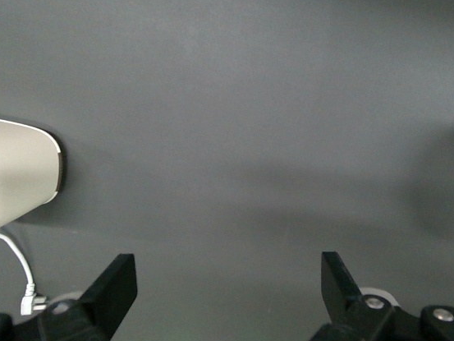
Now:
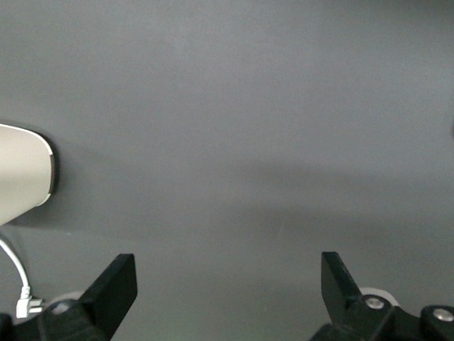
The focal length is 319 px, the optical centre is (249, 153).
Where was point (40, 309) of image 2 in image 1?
[44, 306]
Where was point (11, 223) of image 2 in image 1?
[17, 221]
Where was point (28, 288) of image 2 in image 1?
[32, 285]
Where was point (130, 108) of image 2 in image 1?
[139, 108]
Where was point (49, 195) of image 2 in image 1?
[56, 192]
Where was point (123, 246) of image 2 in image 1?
[127, 246]
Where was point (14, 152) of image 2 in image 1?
[23, 149]
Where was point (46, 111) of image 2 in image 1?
[54, 109]
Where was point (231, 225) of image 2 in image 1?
[236, 226]
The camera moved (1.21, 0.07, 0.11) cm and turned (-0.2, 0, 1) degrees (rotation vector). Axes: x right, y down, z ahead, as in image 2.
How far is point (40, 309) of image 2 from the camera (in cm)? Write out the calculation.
Same point in image 1: (44, 306)
Lens distortion: small
Corrected for the turn = (44, 306) rotated by (0.2, 0, -1) degrees = (47, 308)
Disparity in x = 47 - 40 = 7 px, too small to triangulate
Estimated depth: about 59.5 cm
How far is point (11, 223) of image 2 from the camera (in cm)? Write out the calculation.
Same point in image 1: (17, 221)
Lens distortion: small
Corrected for the turn = (17, 221) rotated by (0.2, 0, -1) degrees = (18, 224)
Disparity in x = 18 - 11 = 7 px, too small to triangulate
Estimated depth: about 56.7 cm
